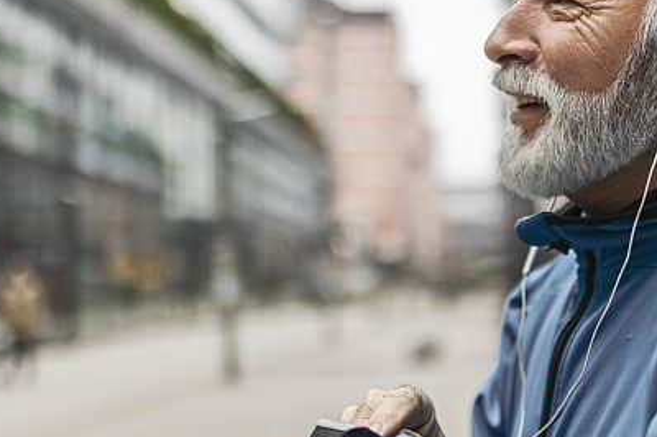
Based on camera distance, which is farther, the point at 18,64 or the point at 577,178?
the point at 18,64

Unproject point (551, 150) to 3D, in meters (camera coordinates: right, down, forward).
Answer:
(0.30, -0.09, 1.40)

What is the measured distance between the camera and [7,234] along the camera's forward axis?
23247 mm

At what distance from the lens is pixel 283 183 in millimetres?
57832

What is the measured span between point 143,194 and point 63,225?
627cm

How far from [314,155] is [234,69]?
898 inches

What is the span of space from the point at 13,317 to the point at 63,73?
11118 mm

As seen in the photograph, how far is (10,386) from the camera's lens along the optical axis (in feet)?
57.7

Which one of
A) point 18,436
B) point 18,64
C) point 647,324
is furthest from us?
point 18,64

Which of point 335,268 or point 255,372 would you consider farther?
point 335,268

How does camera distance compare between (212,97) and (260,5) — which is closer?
(212,97)

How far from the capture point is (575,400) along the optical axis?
4.35 feet

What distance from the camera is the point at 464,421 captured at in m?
11.3

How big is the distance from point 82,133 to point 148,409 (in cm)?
1489

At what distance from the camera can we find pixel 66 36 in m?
27.2

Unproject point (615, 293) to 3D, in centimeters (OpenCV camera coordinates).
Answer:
(36, 9, 130)

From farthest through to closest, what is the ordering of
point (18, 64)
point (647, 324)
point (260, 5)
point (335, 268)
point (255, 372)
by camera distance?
point (260, 5) > point (335, 268) > point (18, 64) > point (255, 372) > point (647, 324)

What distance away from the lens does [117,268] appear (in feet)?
100

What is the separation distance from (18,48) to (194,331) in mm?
15469

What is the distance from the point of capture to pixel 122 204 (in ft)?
101

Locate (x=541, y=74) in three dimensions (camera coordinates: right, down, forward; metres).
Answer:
(0.29, -0.19, 1.40)

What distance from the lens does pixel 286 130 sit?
59.6 meters

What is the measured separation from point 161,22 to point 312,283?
102 ft
